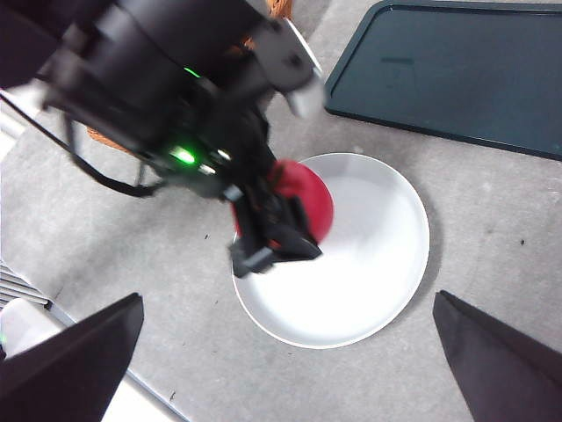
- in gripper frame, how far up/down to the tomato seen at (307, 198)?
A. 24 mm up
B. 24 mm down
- B
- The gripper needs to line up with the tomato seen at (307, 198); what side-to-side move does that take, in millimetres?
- 14 mm right
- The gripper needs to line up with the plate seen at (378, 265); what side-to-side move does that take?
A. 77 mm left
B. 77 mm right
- B
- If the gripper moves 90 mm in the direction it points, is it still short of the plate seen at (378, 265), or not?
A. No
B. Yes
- B
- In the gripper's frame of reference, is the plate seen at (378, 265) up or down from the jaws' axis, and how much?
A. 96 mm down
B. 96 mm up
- A
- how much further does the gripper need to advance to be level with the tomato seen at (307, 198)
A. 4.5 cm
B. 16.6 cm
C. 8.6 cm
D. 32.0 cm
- B
